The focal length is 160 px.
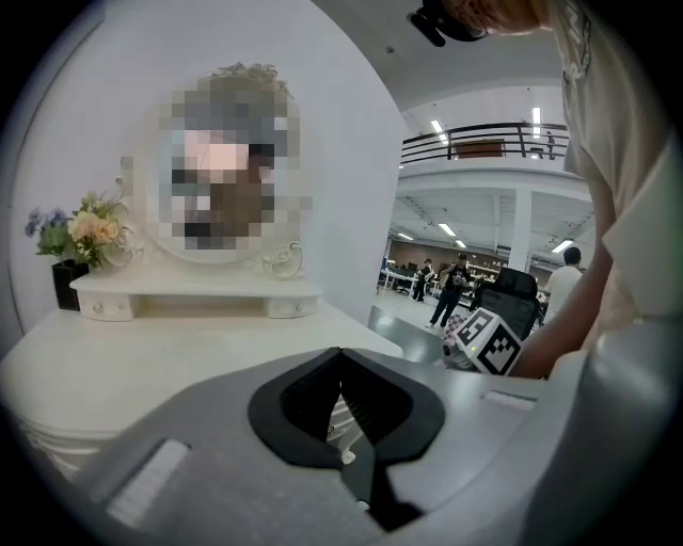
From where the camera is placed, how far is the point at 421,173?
270.9cm

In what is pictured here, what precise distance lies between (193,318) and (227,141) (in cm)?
56.7

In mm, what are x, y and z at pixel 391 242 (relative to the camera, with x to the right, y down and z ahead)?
(1883, -1020, 5952)

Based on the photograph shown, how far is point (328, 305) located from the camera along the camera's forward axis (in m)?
0.713

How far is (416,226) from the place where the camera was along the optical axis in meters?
5.150

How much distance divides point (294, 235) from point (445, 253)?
624.4cm

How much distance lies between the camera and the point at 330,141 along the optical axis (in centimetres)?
59.9

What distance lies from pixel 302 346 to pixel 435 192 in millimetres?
3689

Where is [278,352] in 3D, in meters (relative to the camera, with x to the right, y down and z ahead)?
(-0.149, 0.196, 0.340)

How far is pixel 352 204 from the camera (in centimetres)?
77.7

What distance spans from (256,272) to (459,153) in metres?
3.972

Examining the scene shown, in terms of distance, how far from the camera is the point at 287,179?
53.1 cm

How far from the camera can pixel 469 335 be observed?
0.175m

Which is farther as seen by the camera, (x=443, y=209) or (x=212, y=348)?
(x=443, y=209)

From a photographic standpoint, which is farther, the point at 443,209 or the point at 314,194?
the point at 443,209

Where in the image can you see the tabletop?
(160,363)

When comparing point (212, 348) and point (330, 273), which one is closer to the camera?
point (212, 348)

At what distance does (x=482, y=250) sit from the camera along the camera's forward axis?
16.190 feet
